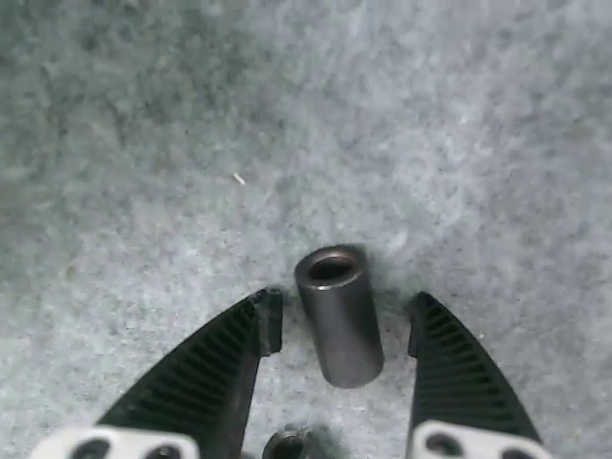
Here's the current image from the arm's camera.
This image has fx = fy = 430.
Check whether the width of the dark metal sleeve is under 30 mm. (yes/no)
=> Yes.
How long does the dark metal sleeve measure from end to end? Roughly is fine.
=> Roughly 38 mm.
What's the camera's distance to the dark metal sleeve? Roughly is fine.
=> Maybe 106 mm.
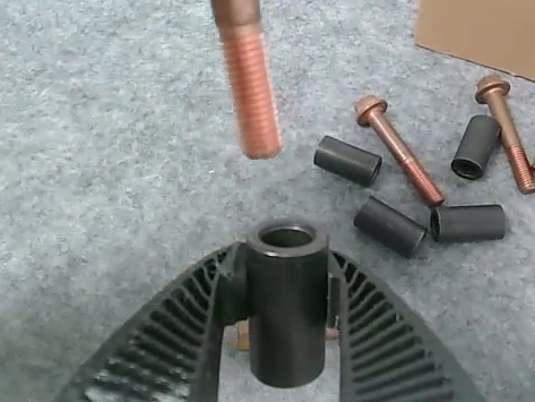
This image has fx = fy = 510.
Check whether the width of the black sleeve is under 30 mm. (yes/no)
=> Yes.
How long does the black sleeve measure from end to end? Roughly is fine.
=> Roughly 43 mm.
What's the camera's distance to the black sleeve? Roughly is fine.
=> Maybe 123 mm.
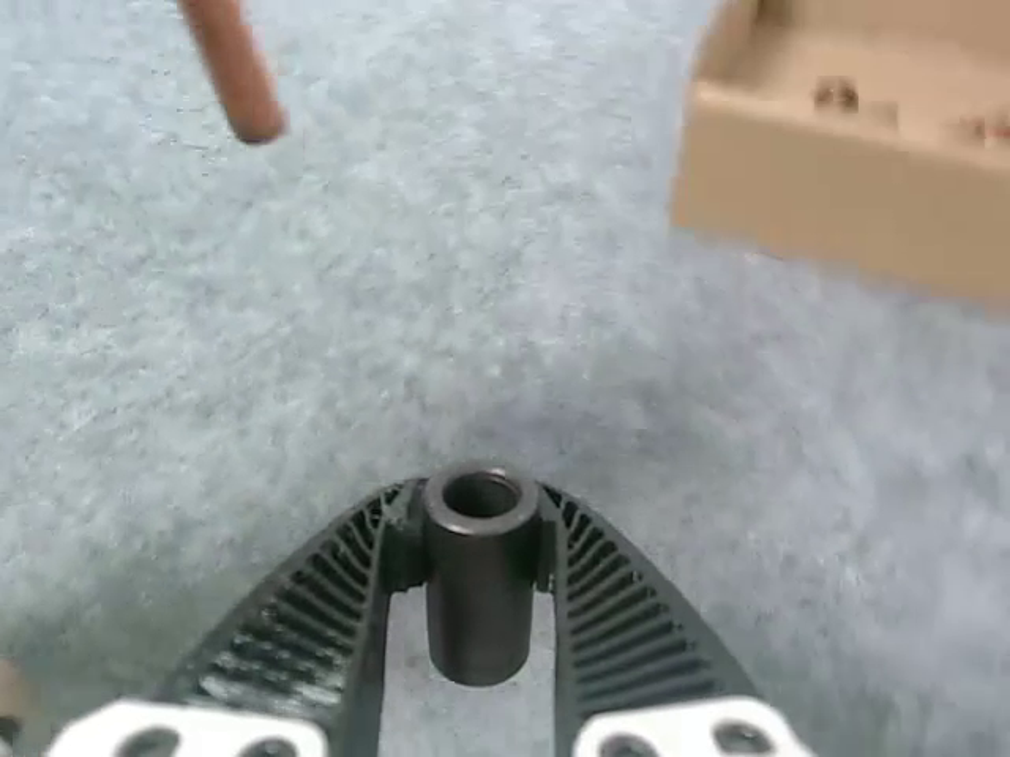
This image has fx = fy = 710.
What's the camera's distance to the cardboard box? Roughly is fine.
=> Maybe 293 mm.
